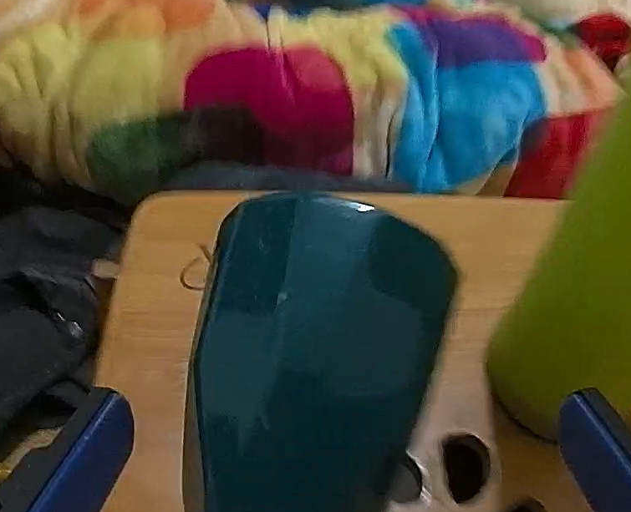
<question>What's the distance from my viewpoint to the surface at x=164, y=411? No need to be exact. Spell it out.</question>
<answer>Seventeen centimetres</answer>
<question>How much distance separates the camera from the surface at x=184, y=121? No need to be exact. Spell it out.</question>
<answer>Thirty-seven centimetres</answer>
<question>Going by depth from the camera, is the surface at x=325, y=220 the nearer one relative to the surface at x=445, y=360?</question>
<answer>Yes</answer>
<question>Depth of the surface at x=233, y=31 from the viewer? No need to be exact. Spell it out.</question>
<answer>Thirty-eight centimetres</answer>
